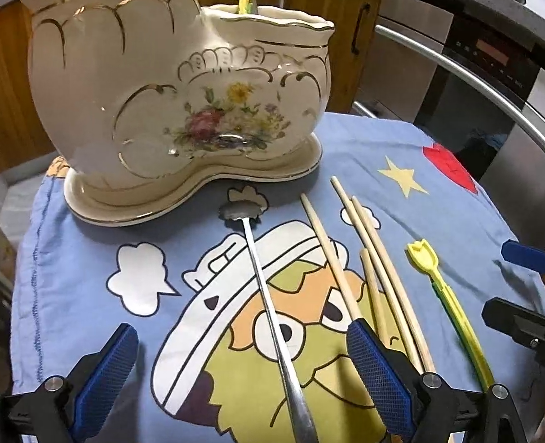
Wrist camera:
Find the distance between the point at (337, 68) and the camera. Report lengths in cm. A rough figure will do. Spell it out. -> Sixty-eight centimetres
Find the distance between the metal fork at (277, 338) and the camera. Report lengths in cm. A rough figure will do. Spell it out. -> Thirteen centimetres
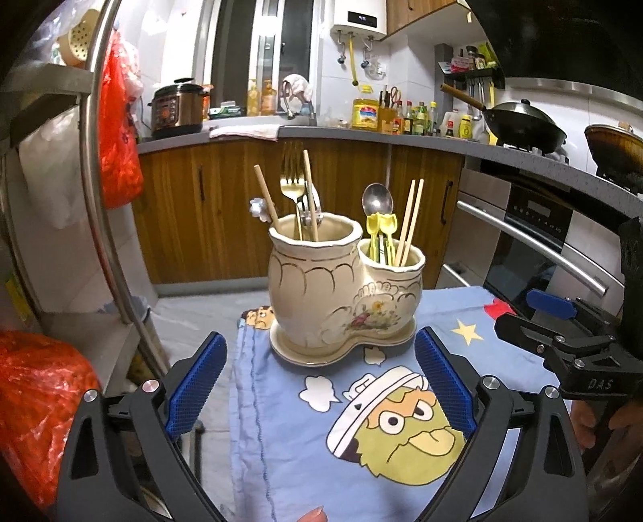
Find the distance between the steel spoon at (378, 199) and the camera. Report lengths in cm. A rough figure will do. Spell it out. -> Twenty-nine centimetres
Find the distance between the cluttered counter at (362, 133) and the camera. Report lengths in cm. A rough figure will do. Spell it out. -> Ninety-five centimetres
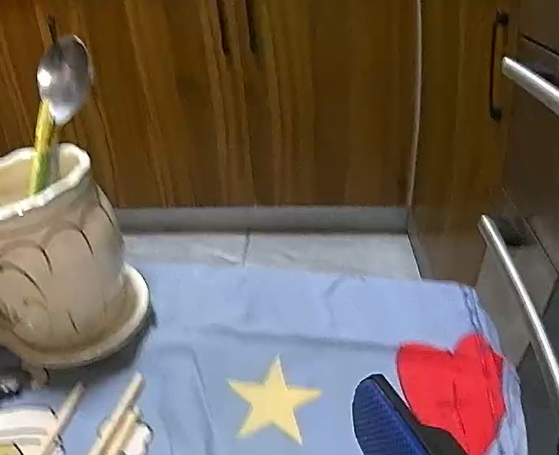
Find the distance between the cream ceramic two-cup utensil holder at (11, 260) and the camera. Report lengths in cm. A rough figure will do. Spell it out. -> Twenty centimetres
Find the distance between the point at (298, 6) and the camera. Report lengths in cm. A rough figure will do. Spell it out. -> Ninety-three centimetres
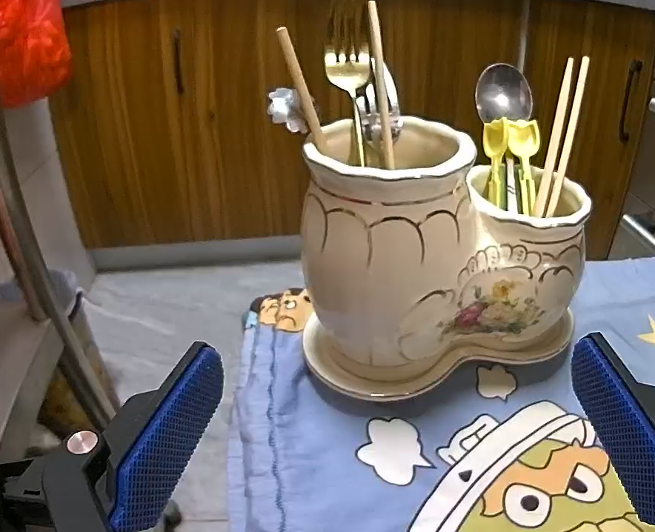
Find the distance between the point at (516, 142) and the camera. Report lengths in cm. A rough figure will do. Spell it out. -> Twenty-seven centimetres
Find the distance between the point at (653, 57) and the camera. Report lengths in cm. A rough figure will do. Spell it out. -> Fifty-four centimetres
